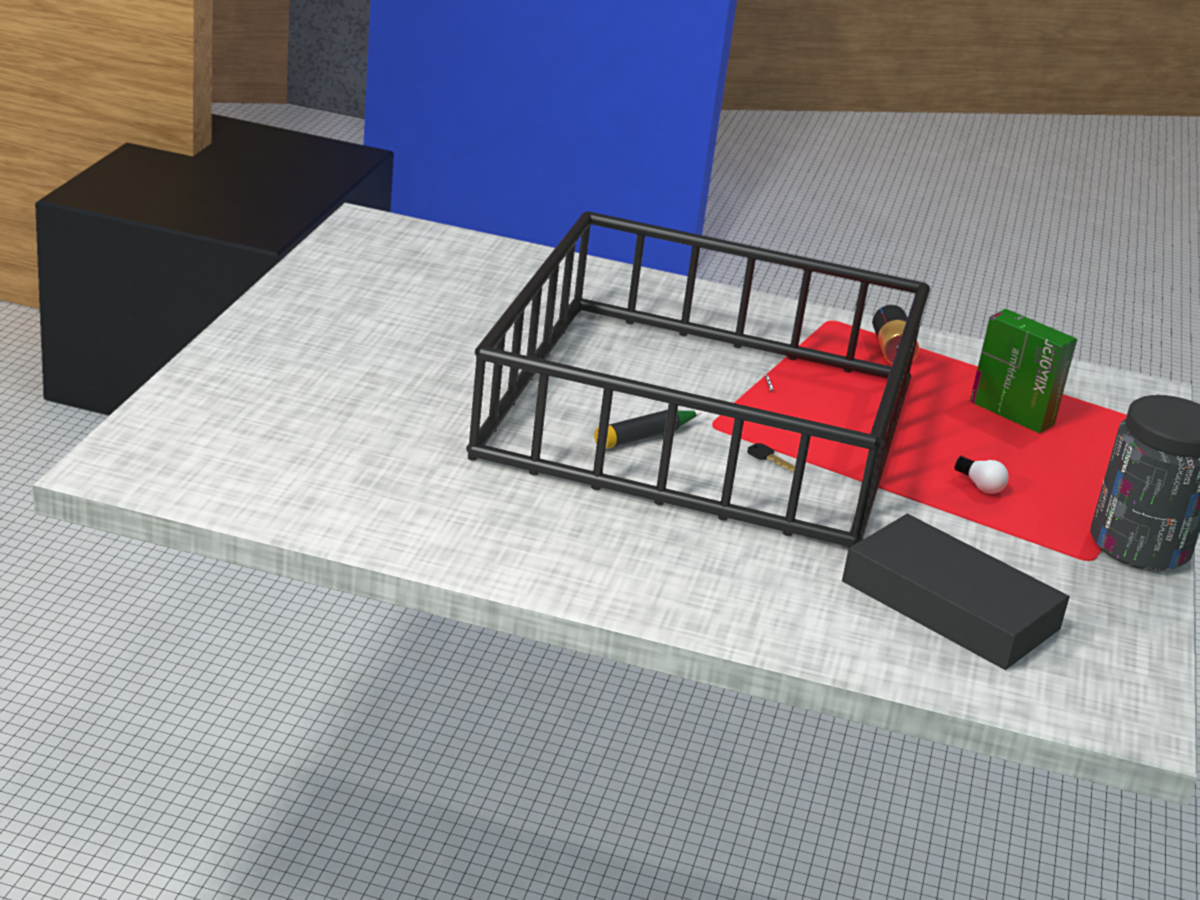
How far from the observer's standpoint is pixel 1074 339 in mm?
1600

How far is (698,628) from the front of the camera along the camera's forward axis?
1.32m

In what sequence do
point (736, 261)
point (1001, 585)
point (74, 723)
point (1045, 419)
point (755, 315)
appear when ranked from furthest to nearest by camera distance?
point (736, 261) > point (74, 723) > point (755, 315) > point (1045, 419) > point (1001, 585)

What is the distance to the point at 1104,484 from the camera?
1457 mm

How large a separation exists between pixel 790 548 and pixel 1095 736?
0.28 m

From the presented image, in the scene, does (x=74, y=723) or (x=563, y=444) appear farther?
(x=74, y=723)

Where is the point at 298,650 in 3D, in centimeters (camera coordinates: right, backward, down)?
(-37.4, -232.4, 24.8)

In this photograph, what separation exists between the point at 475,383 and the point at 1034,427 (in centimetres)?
50.7

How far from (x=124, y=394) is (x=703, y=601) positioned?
159.6 cm

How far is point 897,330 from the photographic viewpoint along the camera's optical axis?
5.586 feet

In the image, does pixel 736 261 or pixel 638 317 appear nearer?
pixel 638 317

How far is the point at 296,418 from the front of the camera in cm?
151.3

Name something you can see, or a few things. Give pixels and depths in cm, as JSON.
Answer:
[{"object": "marker", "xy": [643, 427], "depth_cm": 152.9}, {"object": "key", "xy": [768, 454], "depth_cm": 153.6}]

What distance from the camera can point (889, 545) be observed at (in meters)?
1.39

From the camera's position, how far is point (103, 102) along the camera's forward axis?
9.259ft

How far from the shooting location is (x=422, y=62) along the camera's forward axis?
3.33 meters

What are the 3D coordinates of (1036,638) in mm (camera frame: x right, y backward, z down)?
(311, -1337, 134)

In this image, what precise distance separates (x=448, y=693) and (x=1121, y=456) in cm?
107.5
